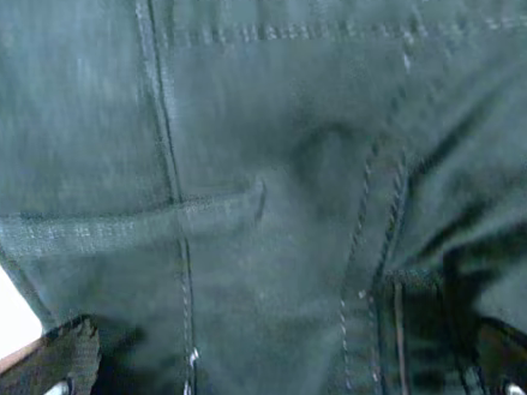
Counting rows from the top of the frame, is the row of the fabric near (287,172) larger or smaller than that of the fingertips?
smaller
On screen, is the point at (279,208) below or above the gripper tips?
above
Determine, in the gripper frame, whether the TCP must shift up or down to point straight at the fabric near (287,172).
up
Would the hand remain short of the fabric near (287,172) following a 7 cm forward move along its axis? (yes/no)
no
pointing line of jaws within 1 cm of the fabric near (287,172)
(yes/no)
no
